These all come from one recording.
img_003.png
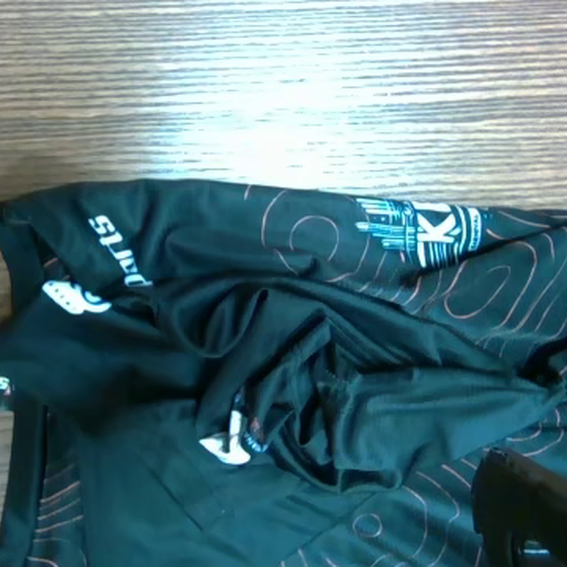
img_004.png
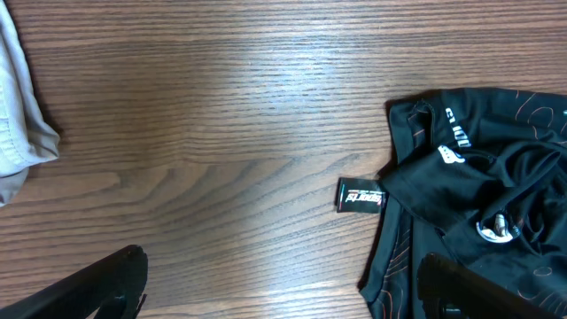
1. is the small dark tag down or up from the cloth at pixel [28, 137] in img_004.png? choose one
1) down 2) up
1)
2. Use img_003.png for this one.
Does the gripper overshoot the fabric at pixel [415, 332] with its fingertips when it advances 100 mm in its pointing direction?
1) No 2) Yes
1)
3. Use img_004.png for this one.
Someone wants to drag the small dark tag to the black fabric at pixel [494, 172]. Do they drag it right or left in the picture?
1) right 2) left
1)
